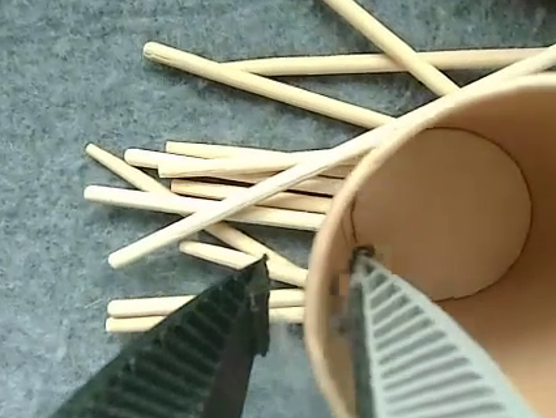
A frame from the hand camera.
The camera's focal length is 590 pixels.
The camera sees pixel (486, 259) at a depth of 18.3cm.
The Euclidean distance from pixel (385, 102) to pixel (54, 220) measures 11.8cm.
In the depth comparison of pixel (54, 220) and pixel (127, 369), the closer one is pixel (127, 369).
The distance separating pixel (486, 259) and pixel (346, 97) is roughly 6.7cm.
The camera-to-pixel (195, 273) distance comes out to 20.0cm.
